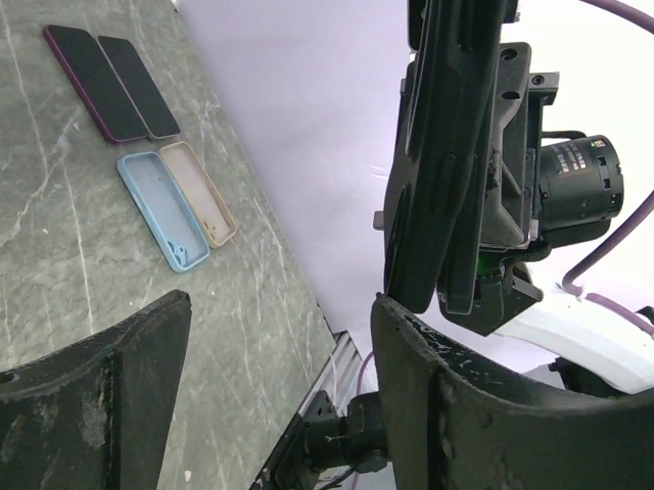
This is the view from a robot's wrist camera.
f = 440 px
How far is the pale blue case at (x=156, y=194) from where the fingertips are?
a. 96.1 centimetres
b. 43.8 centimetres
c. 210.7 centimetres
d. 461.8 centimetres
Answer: b
